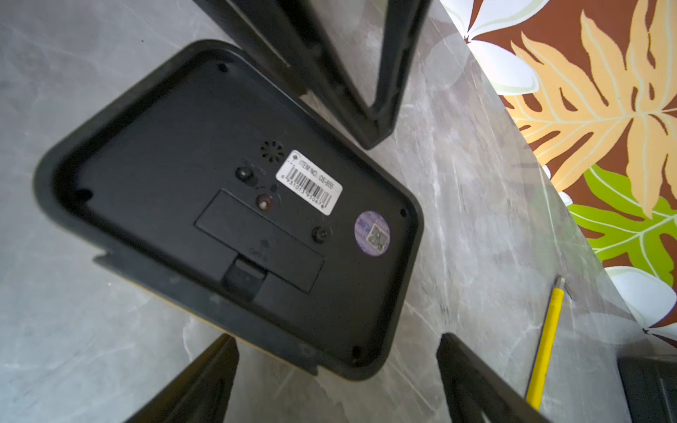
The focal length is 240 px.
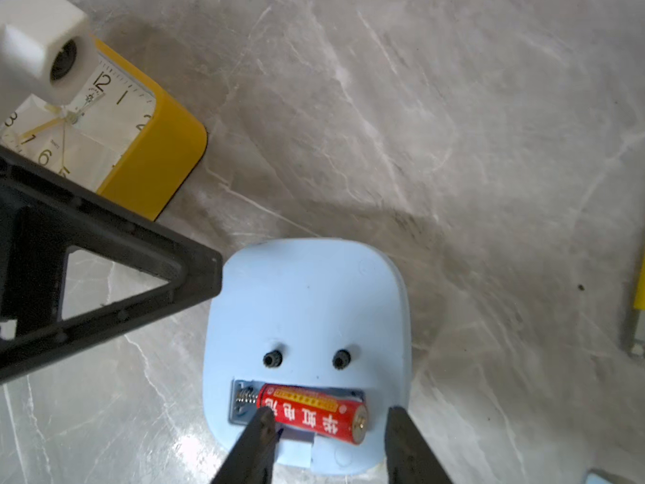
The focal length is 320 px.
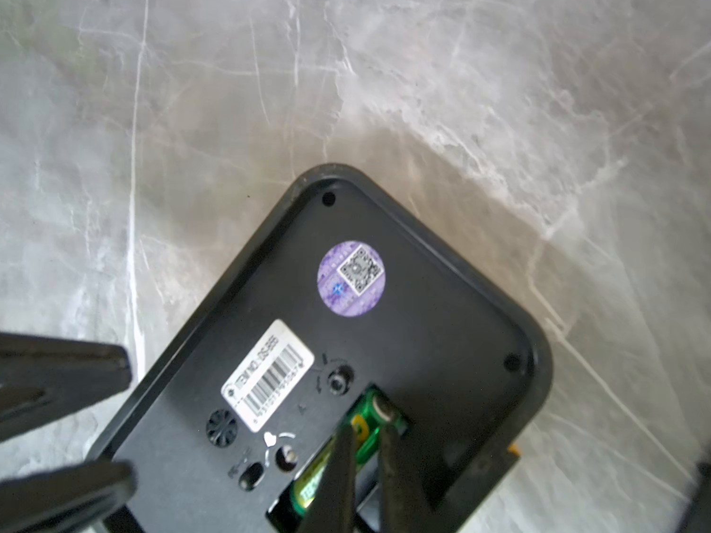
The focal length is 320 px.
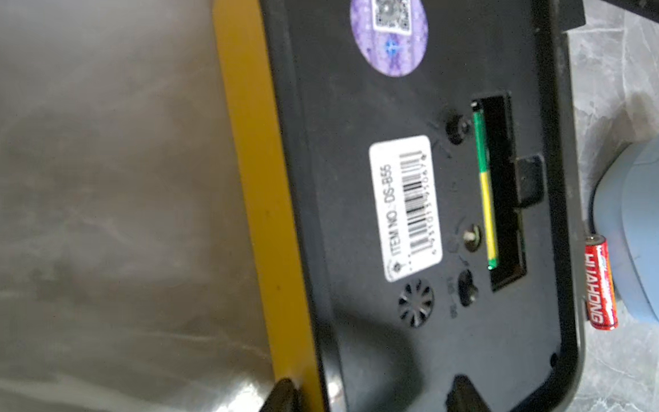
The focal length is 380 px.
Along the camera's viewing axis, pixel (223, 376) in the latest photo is 12 cm out.
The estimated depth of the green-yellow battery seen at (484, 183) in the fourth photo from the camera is 11 cm.
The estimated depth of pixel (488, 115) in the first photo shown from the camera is 30 cm.
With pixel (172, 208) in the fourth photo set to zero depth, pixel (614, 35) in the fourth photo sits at 10 cm.
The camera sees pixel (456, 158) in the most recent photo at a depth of 10 cm.
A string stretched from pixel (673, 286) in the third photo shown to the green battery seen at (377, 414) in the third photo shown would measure 12 cm.
